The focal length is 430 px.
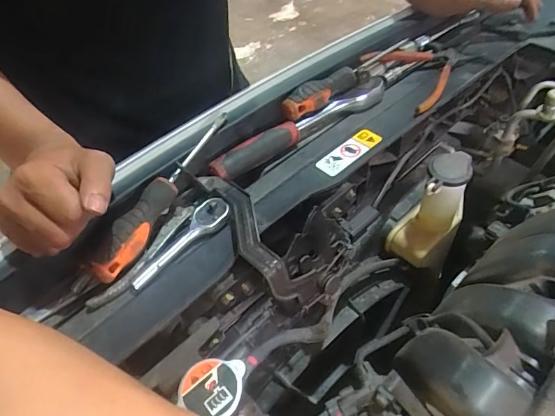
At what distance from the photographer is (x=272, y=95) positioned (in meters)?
0.461

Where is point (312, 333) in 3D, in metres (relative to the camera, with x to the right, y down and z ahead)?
(0.029, 0.103, 0.356)

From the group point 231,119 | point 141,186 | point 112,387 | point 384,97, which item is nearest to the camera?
point 112,387

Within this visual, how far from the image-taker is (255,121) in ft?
1.475

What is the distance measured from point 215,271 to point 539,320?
0.286 metres

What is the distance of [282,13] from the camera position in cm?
220.7

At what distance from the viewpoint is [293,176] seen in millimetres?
429

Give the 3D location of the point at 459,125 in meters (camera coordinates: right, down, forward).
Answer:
(0.260, -0.118, 0.617)

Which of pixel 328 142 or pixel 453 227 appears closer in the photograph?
pixel 328 142

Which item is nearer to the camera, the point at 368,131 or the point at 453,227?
the point at 368,131

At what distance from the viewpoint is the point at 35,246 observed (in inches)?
13.19

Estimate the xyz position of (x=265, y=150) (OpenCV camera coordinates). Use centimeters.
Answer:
(-1.2, -5.9, 44.3)

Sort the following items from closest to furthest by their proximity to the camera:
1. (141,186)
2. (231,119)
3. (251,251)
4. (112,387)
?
(112,387) < (251,251) < (141,186) < (231,119)

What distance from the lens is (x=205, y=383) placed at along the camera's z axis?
0.305m

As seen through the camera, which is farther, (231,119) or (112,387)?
(231,119)

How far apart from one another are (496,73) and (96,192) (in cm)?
50.0

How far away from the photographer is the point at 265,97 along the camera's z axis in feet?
1.483

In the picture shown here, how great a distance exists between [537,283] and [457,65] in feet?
0.866

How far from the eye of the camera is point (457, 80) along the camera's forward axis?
49.5cm

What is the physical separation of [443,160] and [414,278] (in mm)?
189

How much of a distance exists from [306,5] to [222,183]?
2.070 meters

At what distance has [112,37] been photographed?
0.515 metres

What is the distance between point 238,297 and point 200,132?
16.7 centimetres
